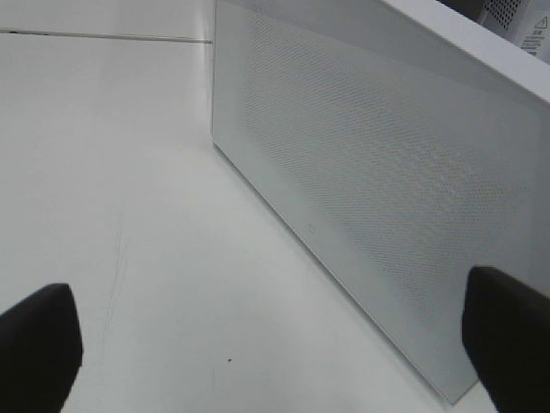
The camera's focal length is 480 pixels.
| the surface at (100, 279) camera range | 42.2 cm |
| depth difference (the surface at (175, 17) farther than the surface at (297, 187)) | 31.5 cm |
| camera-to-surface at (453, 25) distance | 22.9 cm |
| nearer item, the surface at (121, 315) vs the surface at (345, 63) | the surface at (345, 63) |
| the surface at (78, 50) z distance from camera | 65.3 cm |
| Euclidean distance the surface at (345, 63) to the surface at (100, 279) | 27.8 cm |
